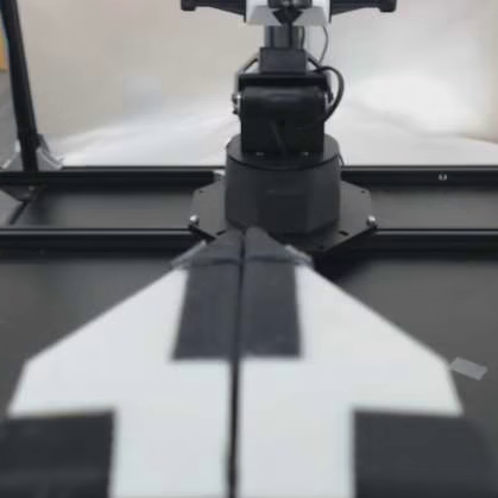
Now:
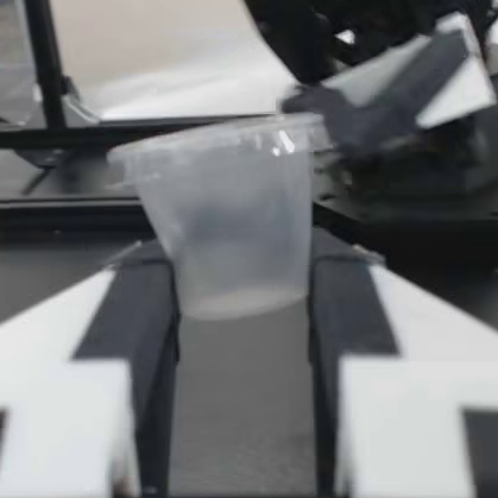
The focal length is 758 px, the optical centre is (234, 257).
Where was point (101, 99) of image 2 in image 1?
[62, 147]
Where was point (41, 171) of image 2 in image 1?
[20, 204]
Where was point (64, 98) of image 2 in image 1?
[38, 150]
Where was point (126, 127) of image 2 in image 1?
[81, 172]
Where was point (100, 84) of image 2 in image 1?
[61, 137]
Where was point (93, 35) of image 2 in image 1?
[57, 101]
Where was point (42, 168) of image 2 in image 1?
[21, 201]
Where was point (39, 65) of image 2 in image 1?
[19, 126]
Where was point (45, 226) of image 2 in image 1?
[33, 247]
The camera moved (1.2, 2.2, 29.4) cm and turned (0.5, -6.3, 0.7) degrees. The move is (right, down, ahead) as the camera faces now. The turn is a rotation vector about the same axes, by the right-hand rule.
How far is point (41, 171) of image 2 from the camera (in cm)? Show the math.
In image 1: (20, 204)
Lens distortion: small
Without the rotation = (20, 204) rotated by (-0.5, 6.3, -0.7) degrees = (107, 214)
Parallax in x = 107 - 41 = 66 px
Pixels from centre = 107 - 234 = -127 px
Depth = (focal length × move right - pixels from centre × move ahead) / parallax = (758 × 1.2 - (-127) × 29.4) / 66 = (909.6 - (-3733.8)) / 66 = 4643.4 / 66 = 70.4 cm
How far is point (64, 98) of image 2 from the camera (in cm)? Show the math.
In image 1: (38, 150)
Lens distortion: small
Without the rotation = (38, 150) rotated by (-0.5, 6.3, -0.7) degrees = (124, 161)
Parallax in y = 161 - 98 = 63 px
Pixels from centre = 161 - 257 = -96 px
Depth = (focal length × move down - pixels from centre × move ahead) / parallax = (758 × 2.2 - (-96) × 29.4) / 63 = (1667.6 - (-2822.4)) / 63 = 4490 / 63 = 71.3 cm
